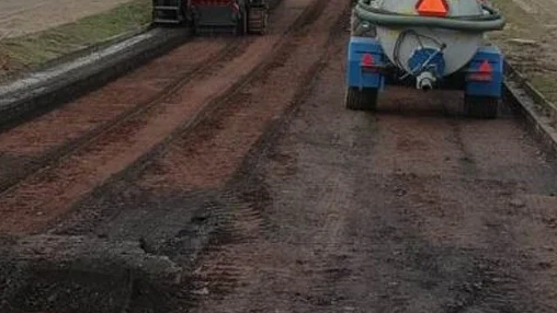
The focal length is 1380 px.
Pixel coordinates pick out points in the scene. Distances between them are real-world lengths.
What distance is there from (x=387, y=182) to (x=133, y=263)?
4114 mm

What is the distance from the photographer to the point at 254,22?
27.9 meters

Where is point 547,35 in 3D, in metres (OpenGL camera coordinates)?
(5.53, 2.49, -28.00)

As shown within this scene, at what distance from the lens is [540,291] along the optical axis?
8.18 metres

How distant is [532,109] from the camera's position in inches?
658

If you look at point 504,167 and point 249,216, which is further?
point 504,167

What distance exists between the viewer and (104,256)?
27.4 ft

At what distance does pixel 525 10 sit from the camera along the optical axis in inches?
1374

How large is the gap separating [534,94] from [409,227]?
845 centimetres

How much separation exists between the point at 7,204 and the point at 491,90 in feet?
24.7

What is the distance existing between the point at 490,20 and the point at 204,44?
35.4 feet

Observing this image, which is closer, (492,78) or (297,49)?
(492,78)

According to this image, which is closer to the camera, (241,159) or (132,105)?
(241,159)

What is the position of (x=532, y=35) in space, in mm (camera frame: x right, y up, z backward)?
(5182, 2473, -27851)

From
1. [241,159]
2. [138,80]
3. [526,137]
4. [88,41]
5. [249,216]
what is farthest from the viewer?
[88,41]

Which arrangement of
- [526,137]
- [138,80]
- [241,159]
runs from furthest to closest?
1. [138,80]
2. [526,137]
3. [241,159]

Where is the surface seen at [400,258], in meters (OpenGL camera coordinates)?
(0.79, -0.66, -8.87)

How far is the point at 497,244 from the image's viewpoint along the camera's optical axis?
946 cm

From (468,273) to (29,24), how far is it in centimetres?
1851

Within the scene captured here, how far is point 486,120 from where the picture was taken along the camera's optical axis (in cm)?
1659

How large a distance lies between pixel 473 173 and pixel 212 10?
15048 millimetres

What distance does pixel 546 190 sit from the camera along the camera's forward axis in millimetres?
11755

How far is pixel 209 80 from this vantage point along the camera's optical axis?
65.5 feet
